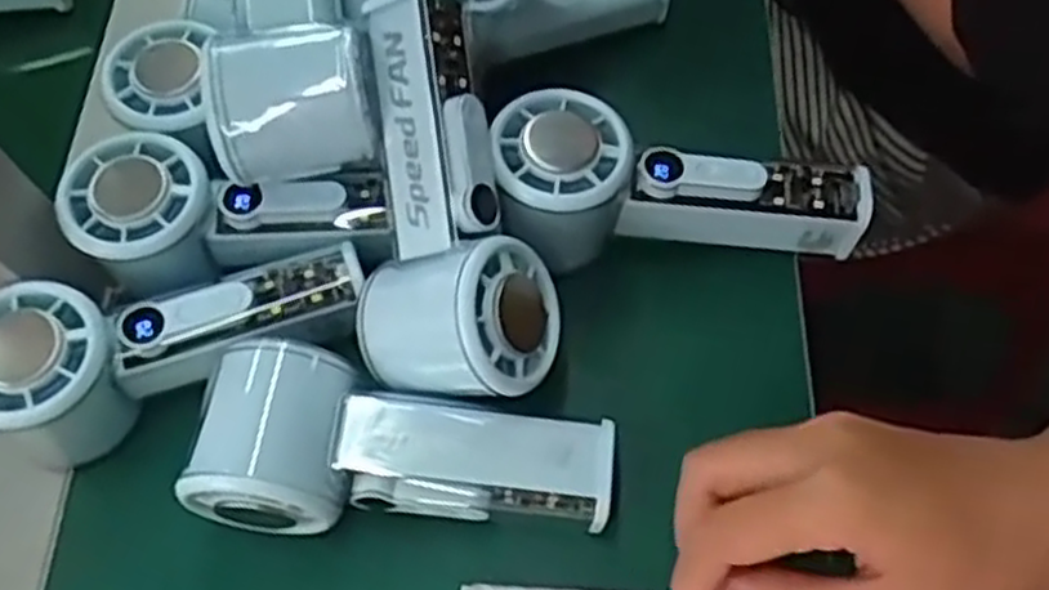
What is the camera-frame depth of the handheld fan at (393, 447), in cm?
35.6
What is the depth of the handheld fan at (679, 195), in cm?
39.4
